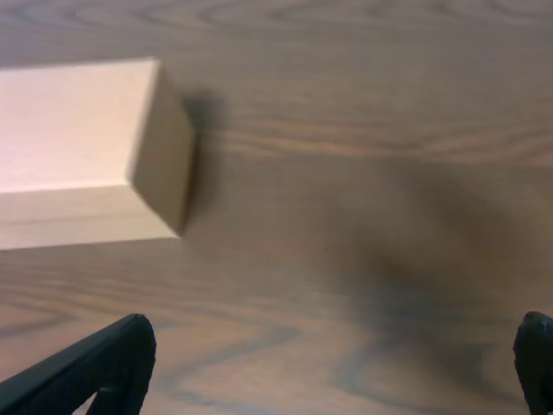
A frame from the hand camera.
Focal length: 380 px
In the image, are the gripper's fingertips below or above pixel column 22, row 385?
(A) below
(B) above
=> B
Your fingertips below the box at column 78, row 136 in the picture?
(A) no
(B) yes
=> B
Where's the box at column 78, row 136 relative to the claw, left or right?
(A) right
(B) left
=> B
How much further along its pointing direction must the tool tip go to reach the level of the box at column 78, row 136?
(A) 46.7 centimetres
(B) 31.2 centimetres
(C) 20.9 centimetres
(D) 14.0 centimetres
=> C
